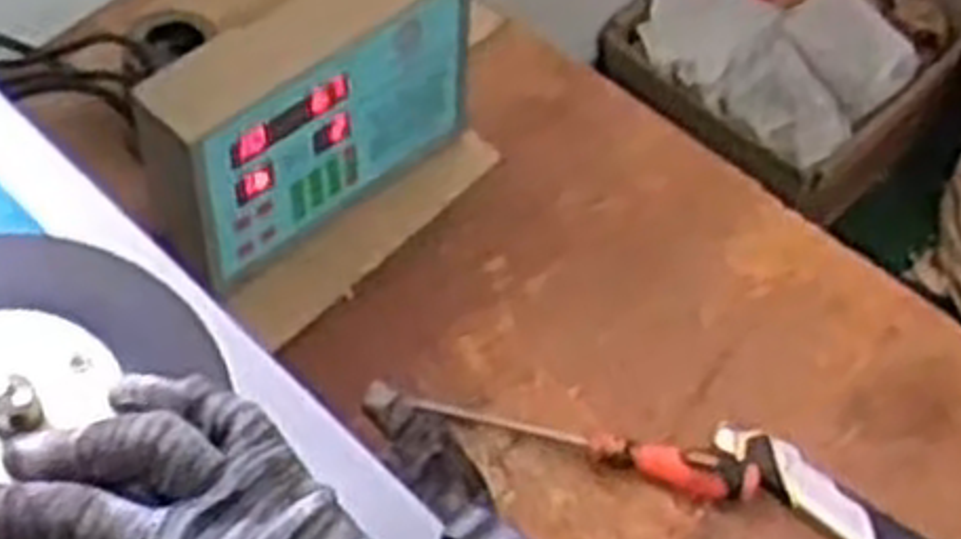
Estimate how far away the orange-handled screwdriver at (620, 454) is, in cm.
99.6
